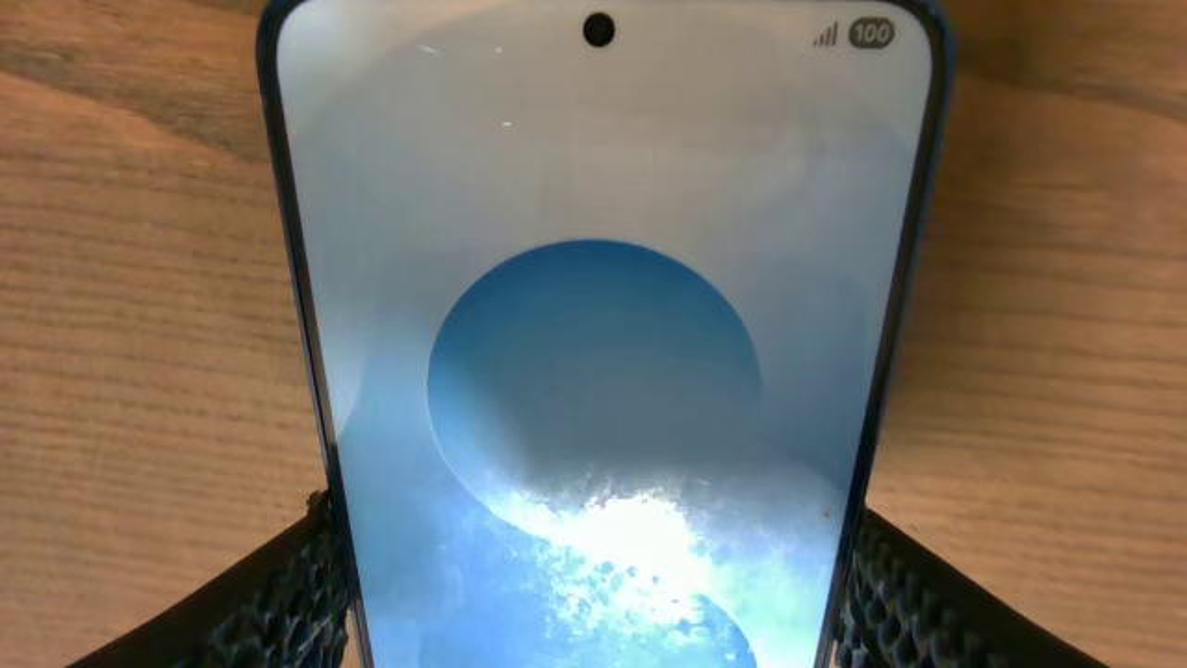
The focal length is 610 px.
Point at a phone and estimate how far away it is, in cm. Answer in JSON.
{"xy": [607, 182], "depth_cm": 7.3}
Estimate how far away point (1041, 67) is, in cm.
7.9
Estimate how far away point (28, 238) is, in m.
0.097
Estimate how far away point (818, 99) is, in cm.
7.0
